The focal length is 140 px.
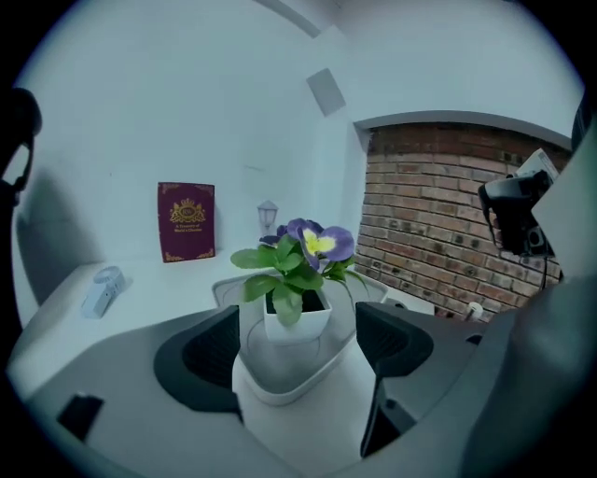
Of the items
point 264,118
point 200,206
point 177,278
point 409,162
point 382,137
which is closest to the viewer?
point 177,278

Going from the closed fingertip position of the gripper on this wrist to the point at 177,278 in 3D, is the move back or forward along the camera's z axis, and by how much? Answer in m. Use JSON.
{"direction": "forward", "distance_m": 0.151}

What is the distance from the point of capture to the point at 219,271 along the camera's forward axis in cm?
33.2

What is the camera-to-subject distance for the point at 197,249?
359mm

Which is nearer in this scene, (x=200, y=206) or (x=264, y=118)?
(x=200, y=206)

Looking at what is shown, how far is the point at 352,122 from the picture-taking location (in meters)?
0.565

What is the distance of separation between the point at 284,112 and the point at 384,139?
1.749ft

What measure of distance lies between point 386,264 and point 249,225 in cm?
68.3

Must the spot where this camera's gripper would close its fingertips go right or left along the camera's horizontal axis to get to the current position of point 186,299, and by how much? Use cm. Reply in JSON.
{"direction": "left", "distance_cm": 21.8}

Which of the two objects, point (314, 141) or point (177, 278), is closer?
point (177, 278)

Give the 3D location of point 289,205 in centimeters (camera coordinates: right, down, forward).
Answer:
(-3.7, -13.9, 61.4)

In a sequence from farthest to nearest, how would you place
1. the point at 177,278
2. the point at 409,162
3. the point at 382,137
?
the point at 382,137 → the point at 409,162 → the point at 177,278

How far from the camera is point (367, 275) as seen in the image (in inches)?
28.98

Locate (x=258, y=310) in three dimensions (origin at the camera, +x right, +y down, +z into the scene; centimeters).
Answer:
(-5.6, 10.6, 18.6)

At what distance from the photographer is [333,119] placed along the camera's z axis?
588 millimetres

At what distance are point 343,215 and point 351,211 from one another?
6.5 centimetres

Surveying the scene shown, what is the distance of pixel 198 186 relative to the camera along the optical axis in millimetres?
326

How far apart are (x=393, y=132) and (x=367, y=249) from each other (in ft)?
2.149

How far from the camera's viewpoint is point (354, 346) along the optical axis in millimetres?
144

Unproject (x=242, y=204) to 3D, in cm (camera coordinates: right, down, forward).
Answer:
(-20.2, -11.6, 48.2)

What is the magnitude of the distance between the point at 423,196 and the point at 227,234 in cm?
84.4

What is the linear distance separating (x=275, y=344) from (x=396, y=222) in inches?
28.42

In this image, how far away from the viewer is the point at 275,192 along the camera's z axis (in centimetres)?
55.8

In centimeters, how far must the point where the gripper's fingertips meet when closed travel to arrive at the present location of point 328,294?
15.1

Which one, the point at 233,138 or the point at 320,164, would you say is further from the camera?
the point at 320,164

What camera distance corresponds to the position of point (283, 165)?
550 millimetres

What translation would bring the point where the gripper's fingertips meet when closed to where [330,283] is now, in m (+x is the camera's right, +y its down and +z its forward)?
(0.061, 0.045, 0.175)
